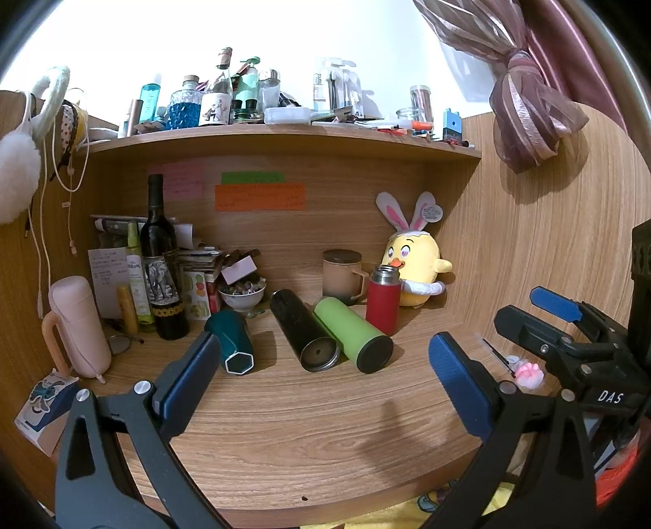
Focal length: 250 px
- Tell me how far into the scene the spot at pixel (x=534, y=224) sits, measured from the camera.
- I'd estimate 0.298 m.
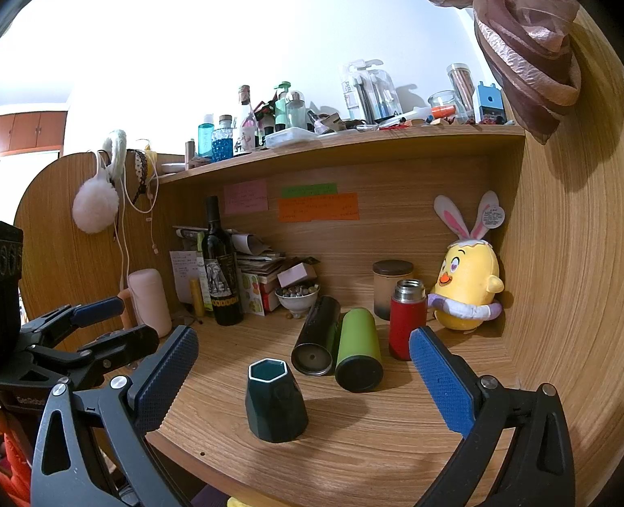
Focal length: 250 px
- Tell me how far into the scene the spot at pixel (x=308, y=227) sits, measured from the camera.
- I'd estimate 0.639 m.
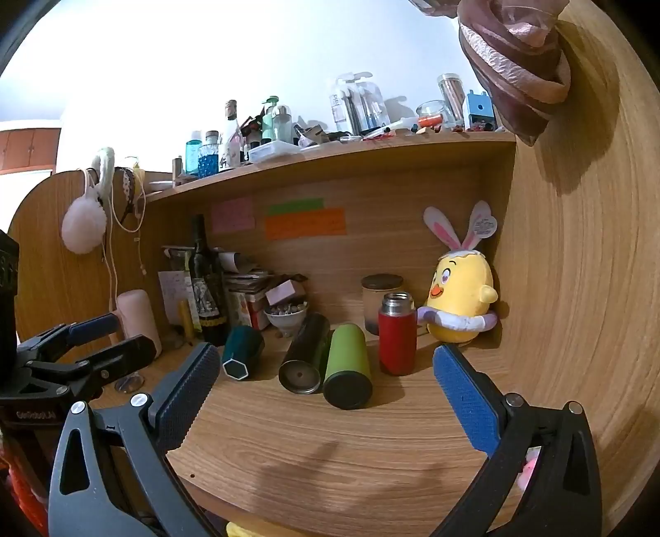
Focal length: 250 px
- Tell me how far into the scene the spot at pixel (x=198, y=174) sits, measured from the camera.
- I'd estimate 0.468 m.
